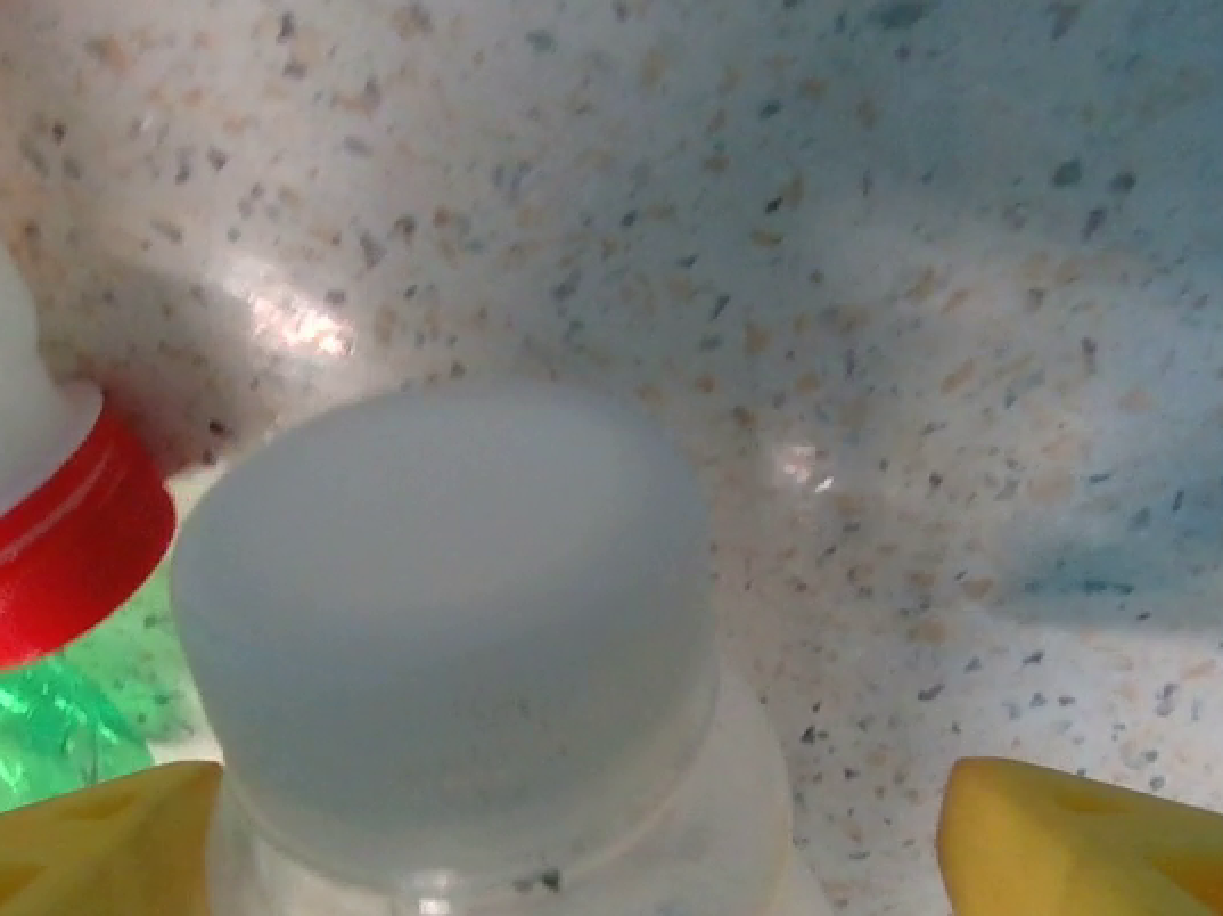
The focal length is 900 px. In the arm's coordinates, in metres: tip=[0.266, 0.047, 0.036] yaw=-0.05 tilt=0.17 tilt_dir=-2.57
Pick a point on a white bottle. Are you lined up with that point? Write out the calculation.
White bottle: pixel (506, 794)
Going straight down, the gripper lands at: (585, 805)
Offset right in the picture ≈ -0.006 m
Offset up in the picture ≈ 0.008 m
Picture right, in the arm's axes = (cos(yaw), sin(yaw)) = (cos(-0.05), sin(-0.05)) = (0.999, -0.050)
Picture up, in the arm's axes = (-sin(yaw), cos(yaw)) = (0.050, 0.999)
Move = offset right × picture right + offset up × picture up = -0.006 × (0.999, -0.050) + 0.008 × (0.050, 0.999) = (-0.006, 0.008) m
New position = tip + move = (0.266, 0.047) + (-0.006, 0.008) = (0.260, 0.055) m
Distance to move = √((-0.006)² + 0.008²) = 0.010 m
Lined up (within 0.02 m)? 0.010 < 0.02, so yes
